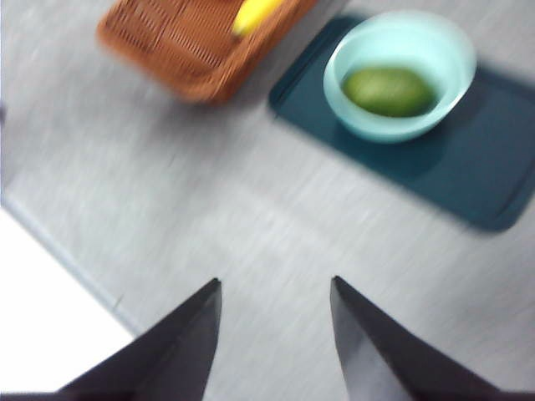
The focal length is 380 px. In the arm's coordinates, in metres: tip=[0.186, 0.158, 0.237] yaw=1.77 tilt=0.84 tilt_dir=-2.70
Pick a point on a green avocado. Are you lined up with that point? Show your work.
Green avocado: pixel (389, 90)
Going straight down, the gripper lands at: (340, 343)
Error right in the image ≈ 0.062 m
Error up in the image ≈ 0.205 m
Image right, in the arm's axes = (cos(yaw), sin(yaw)) = (cos(1.77), sin(1.77)) = (-0.198, 0.980)
Image up, in the arm's axes = (-sin(yaw), cos(yaw)) = (-0.980, -0.198)
Move = error right × image right + error up × image up = 0.062 × (-0.198, 0.980) + 0.205 × (-0.980, -0.198) = (-0.213, 0.020) m
New position = tip + move = (0.186, 0.158) + (-0.213, 0.020) = (-0.027, 0.178) m
Distance to move = √((-0.213)² + 0.020²) = 0.214 m
Lined up (within 0.02 m)? 0.214 ≥ 0.02, so no
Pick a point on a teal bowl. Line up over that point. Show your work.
Teal bowl: pixel (401, 42)
Going straight down, the gripper lands at: (340, 343)
Error right in the image ≈ 0.080 m
Error up in the image ≈ 0.265 m
Image right, in the arm's axes = (cos(yaw), sin(yaw)) = (cos(1.77), sin(1.77)) = (-0.198, 0.980)
Image up, in the arm's axes = (-sin(yaw), cos(yaw)) = (-0.980, -0.198)
Move = error right × image right + error up × image up = 0.080 × (-0.198, 0.980) + 0.265 × (-0.980, -0.198) = (-0.276, 0.026) m
New position = tip + move = (0.186, 0.158) + (-0.276, 0.026) = (-0.090, 0.184) m
Distance to move = √((-0.276)² + 0.026²) = 0.277 m
Lined up already (within 0.02 m)? 0.277 ≥ 0.02, so no
